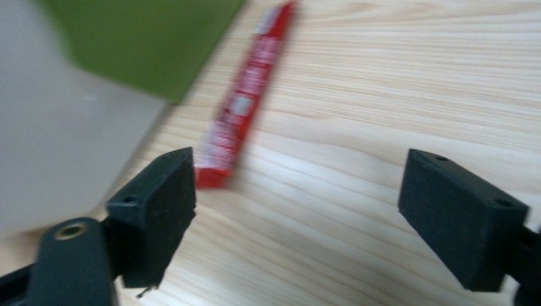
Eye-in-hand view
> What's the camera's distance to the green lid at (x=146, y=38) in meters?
0.158 meters
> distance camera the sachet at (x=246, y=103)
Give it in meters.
0.167 meters
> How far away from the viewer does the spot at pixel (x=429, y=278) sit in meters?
0.105 meters
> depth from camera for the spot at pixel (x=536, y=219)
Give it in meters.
0.104 meters
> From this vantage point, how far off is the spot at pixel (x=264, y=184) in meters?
0.145 meters
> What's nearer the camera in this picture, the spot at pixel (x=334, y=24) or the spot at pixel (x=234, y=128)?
the spot at pixel (x=234, y=128)
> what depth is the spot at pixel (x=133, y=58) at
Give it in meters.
0.154 meters
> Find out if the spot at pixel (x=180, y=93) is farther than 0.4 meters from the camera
no
